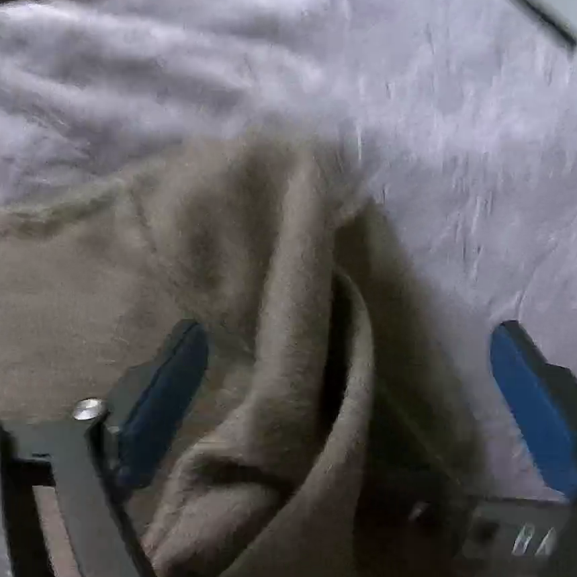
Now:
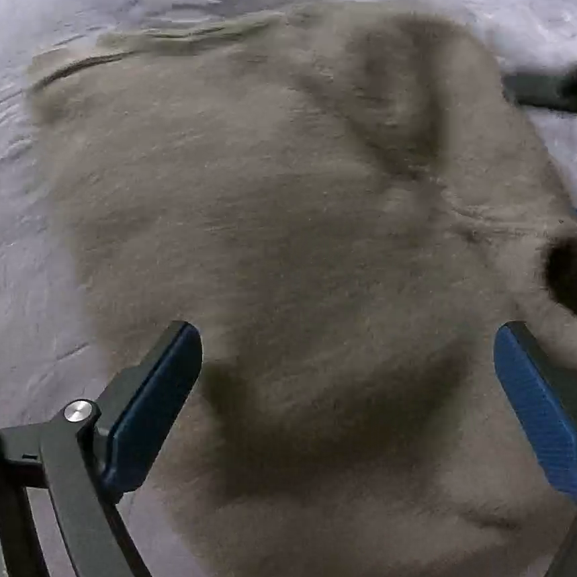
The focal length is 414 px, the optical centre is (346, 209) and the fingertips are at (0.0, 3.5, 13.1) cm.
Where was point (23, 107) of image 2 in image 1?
out of view
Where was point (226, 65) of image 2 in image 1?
[77, 248]
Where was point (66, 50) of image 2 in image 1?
out of view
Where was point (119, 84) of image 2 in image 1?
out of view
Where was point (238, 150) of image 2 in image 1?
[89, 350]
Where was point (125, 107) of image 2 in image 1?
out of view
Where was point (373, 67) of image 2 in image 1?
[202, 240]
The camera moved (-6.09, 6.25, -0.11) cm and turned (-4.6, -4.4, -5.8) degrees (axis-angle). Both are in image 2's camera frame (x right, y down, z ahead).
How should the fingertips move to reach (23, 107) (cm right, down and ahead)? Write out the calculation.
Same point in image 1: out of view, so can't triangulate
Depth by eye ≈ 18.1 cm
Right of the camera ≈ -18.8 cm
Down from the camera ≈ -5.9 cm
Offset = (right, down, depth) − fingertips = (-18.8, -5.9, 18.1) − (0.0, 3.5, 13.1) = (-18.8, -9.4, 5.0) cm
Between the fingers? no
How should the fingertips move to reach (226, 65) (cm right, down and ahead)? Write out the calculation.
Same point in image 1: (77, 248)
Lens distortion: too large to triangulate
Depth by eye ≈ 20.3 cm
Right of the camera ≈ -6.4 cm
Down from the camera ≈ -7.6 cm
Offset = (right, down, depth) − fingertips = (-6.4, -7.6, 20.3) − (0.0, 3.5, 13.1) = (-6.4, -11.1, 7.2) cm
Between the fingers? no
